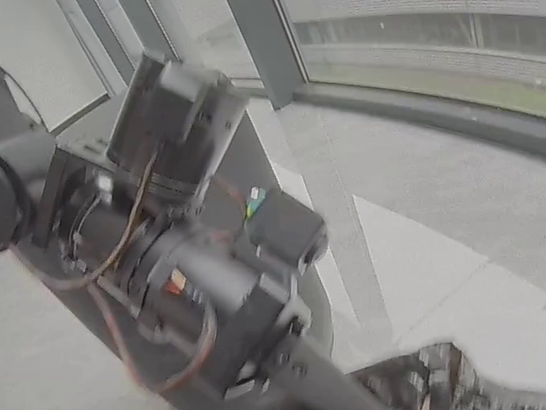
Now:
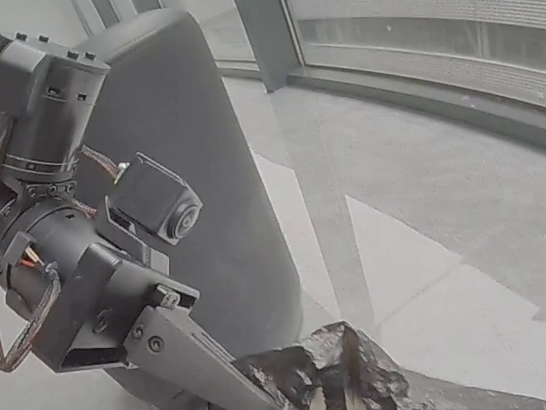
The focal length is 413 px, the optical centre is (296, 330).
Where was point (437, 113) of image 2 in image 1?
[441, 125]
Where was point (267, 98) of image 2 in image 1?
[274, 115]
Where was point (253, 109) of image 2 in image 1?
[266, 128]
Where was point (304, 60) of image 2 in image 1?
[308, 75]
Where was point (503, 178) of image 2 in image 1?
[507, 188]
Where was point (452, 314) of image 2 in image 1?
[468, 324]
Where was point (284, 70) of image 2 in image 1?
[290, 87]
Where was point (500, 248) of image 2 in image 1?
[509, 258]
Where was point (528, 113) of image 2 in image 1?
[527, 122]
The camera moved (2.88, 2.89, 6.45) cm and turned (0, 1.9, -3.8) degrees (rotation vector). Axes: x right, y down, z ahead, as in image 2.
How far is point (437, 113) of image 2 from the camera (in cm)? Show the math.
Match in image 1: (441, 125)
Lens distortion: too large to triangulate
Estimated depth ≈ 92.2 cm
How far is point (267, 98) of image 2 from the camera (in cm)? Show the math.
Match in image 1: (274, 115)
Lens distortion: too large to triangulate
Estimated depth ≈ 141.5 cm
